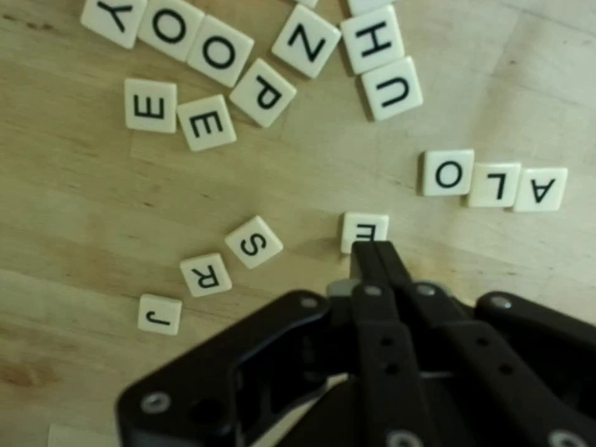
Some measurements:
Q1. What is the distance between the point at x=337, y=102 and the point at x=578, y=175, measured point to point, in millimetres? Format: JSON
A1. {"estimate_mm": 103}

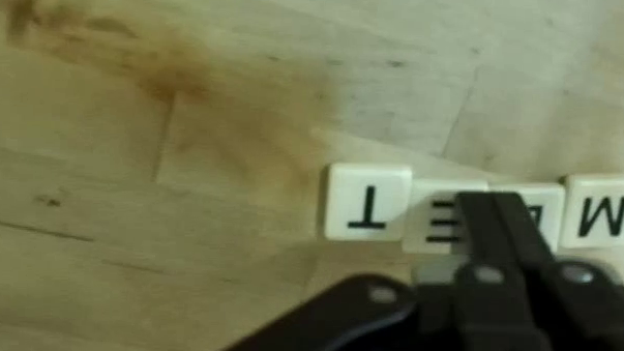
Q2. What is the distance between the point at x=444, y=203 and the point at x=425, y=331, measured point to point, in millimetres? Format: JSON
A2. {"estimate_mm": 58}

